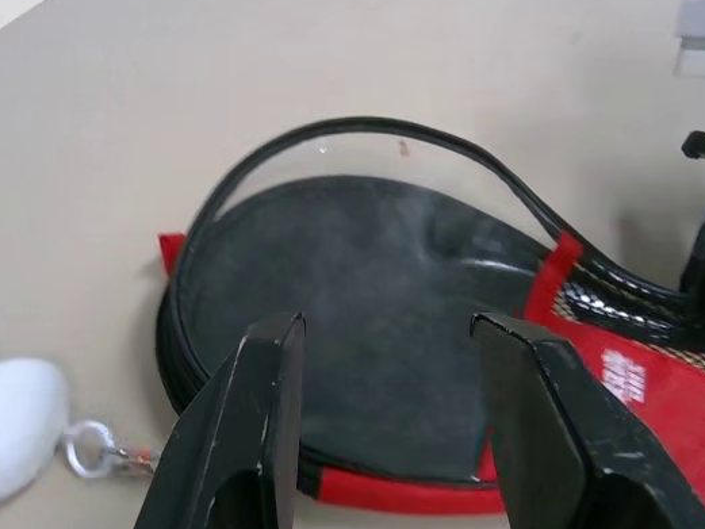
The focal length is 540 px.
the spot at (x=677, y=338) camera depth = 0.230 metres.
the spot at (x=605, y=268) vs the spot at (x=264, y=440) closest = The spot at (x=264, y=440).
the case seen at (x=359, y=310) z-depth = 0.234 metres.
